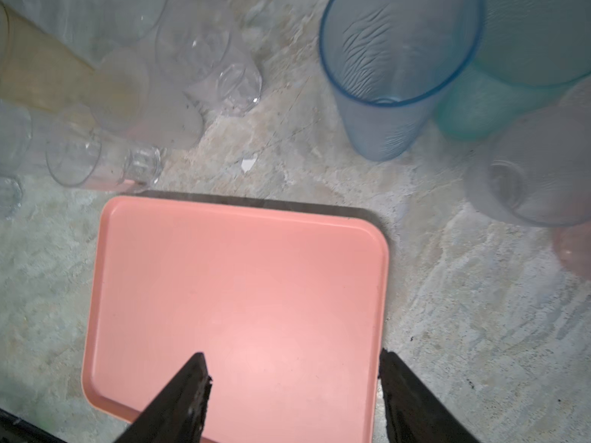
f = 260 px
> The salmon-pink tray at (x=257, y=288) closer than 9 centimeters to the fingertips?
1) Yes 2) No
2) No
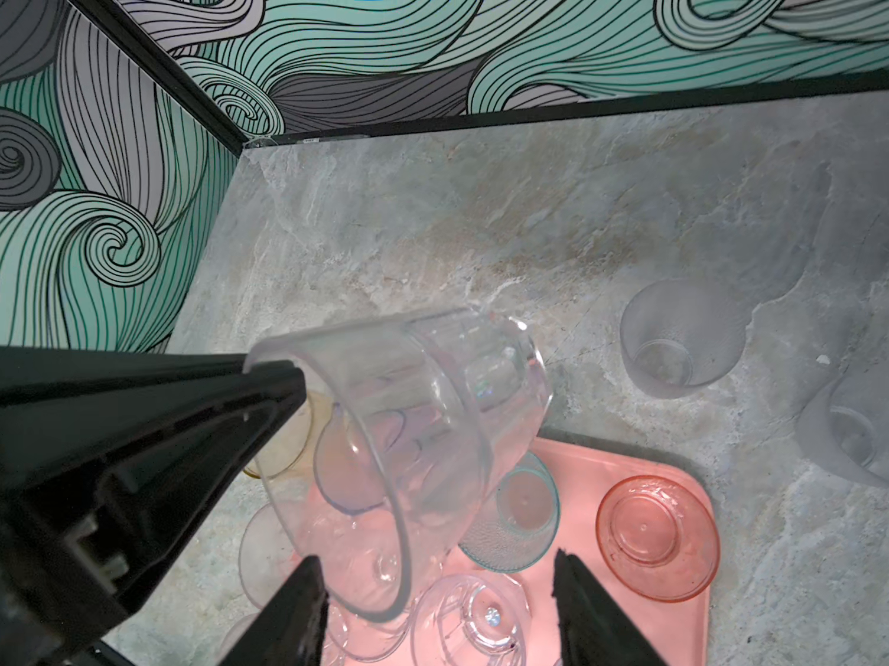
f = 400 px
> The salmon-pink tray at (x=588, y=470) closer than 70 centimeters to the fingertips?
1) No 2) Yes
2) Yes
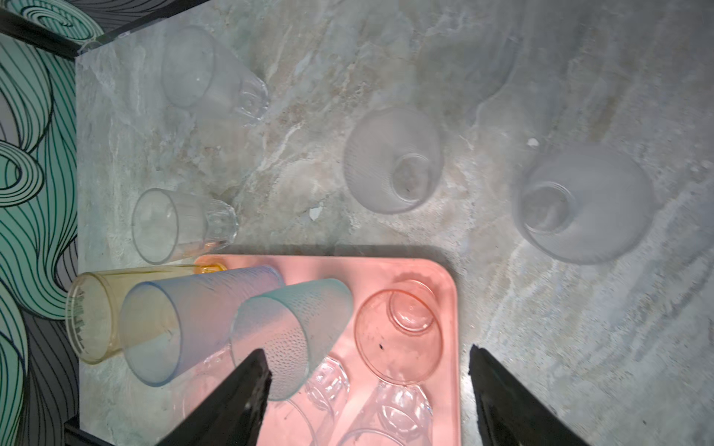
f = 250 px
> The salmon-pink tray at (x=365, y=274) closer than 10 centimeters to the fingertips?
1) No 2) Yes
1) No
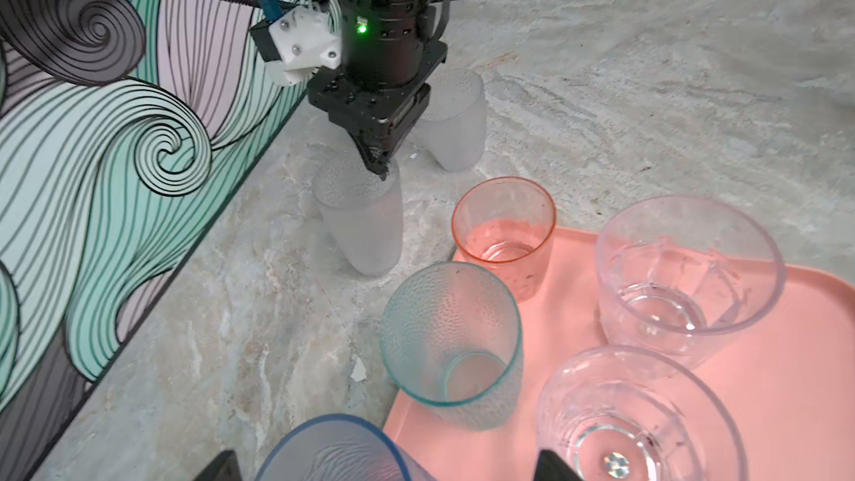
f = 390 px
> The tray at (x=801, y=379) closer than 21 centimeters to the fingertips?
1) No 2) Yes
1) No
